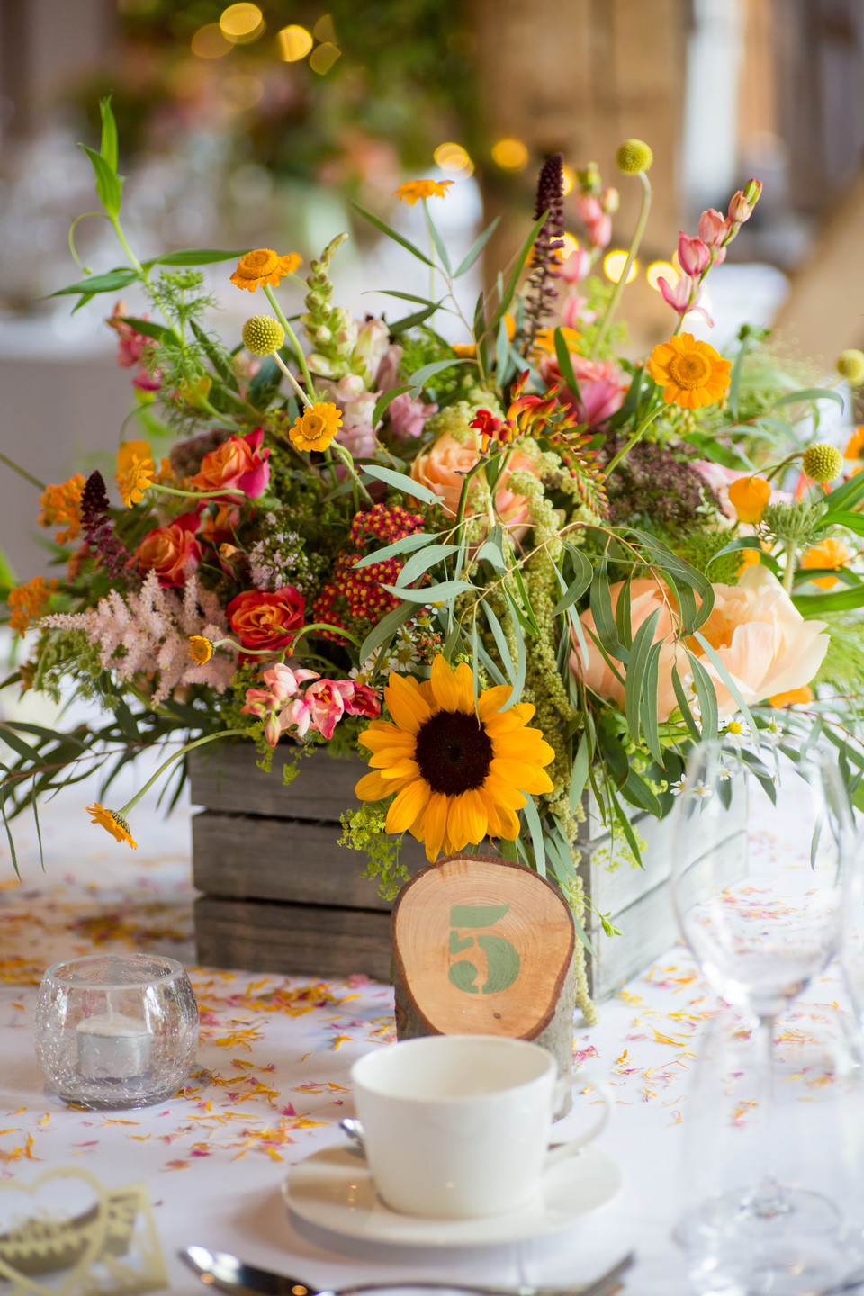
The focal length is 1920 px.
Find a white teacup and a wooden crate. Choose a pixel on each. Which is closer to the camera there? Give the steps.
White teacup: at (463, 1121), depth ≈ 80.3 cm
Wooden crate: at (346, 910), depth ≈ 117.5 cm
Depths: 80.3 < 117.5
Closer to the camera: white teacup
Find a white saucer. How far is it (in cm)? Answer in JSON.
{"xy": [371, 1219], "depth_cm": 82.1}
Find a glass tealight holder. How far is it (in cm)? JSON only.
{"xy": [115, 1030], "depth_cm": 96.4}
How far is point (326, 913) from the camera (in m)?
1.18
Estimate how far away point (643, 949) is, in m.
1.17
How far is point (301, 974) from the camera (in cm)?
118.3
